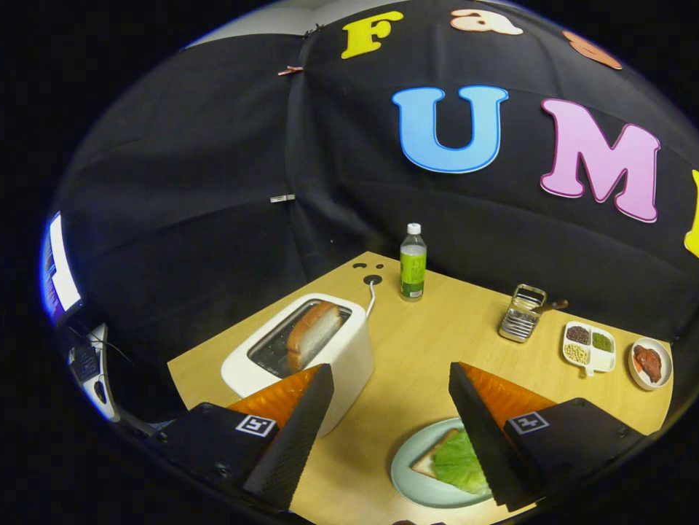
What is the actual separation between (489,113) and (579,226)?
401 millimetres

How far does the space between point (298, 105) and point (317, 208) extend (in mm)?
493

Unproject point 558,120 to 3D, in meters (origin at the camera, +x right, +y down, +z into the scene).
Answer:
(0.454, -0.404, 0.290)

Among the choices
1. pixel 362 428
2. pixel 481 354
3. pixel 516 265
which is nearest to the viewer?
pixel 362 428

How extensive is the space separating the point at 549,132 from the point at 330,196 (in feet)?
2.467

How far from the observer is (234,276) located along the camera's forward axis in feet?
2.623

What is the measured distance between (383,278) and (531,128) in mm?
642

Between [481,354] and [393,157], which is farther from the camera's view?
[393,157]

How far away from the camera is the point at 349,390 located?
0.984ft

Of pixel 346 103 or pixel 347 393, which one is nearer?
pixel 347 393

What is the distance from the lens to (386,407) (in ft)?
1.032

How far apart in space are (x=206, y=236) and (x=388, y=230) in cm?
62.2

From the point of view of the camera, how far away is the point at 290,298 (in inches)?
26.46

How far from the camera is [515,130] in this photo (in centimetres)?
38.7

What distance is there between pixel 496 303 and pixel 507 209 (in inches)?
11.16

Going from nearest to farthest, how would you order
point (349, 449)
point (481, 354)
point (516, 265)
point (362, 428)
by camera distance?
point (349, 449) < point (362, 428) < point (481, 354) < point (516, 265)

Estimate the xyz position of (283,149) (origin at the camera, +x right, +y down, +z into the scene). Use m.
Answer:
(-0.267, -0.478, 0.784)

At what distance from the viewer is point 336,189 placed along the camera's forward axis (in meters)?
0.847

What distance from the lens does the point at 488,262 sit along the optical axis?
59.6cm

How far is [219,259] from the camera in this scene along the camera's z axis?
746 mm

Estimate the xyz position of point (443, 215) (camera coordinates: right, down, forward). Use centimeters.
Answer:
(26.2, -15.8, 63.3)

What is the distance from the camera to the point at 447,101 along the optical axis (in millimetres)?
460

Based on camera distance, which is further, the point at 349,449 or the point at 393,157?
the point at 393,157
